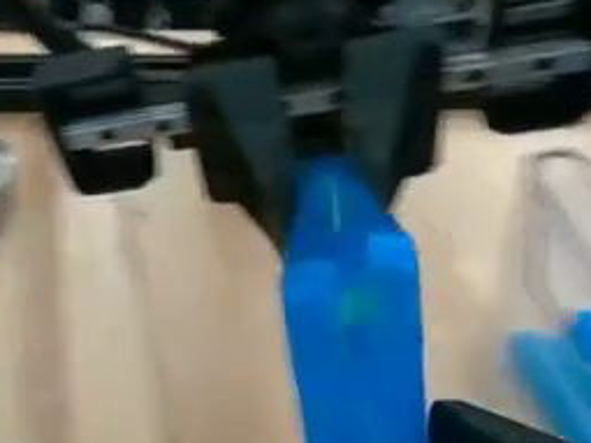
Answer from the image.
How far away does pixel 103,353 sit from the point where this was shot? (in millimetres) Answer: Roughly 366 mm from the viewpoint.
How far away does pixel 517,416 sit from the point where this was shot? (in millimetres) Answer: Roughly 381 mm from the viewpoint.
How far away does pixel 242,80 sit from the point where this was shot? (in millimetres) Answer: Roughly 237 mm from the viewpoint.
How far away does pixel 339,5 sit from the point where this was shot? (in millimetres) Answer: Roughly 256 mm from the viewpoint.
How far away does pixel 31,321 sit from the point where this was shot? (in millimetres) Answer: Roughly 376 mm from the viewpoint.
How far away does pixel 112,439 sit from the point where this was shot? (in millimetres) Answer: Roughly 320 mm from the viewpoint.
